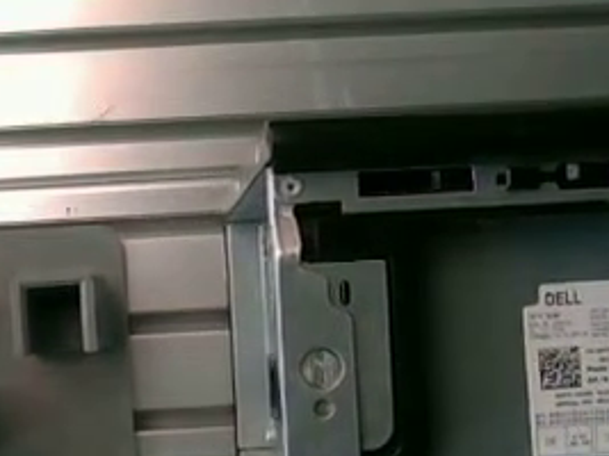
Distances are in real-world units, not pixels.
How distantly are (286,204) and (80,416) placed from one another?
0.610 feet

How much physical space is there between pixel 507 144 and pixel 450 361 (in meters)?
0.052

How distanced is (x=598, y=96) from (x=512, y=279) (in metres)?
0.202

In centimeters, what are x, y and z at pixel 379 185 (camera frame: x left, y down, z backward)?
(-1.7, -1.0, -21.4)

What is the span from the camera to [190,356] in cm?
36.9

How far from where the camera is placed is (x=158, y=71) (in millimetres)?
376

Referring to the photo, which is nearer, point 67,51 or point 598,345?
point 598,345

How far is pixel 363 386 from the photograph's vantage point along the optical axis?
207 mm

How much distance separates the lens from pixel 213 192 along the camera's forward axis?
37.5cm

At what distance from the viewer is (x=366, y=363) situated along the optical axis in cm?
20.7

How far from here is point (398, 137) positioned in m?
0.211

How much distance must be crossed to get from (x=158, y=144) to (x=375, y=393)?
0.197 m

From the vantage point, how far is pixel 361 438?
20.6cm

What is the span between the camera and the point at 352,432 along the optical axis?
0.205m

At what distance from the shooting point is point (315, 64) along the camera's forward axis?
38.6 cm

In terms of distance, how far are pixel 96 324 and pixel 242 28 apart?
0.463 ft

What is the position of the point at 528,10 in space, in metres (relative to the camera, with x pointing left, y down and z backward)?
(-0.093, -0.091, -0.401)

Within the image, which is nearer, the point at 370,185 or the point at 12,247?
the point at 370,185

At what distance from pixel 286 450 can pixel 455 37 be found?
0.242 metres

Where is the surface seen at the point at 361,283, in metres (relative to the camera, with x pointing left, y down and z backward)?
(-0.012, 0.013, -0.209)
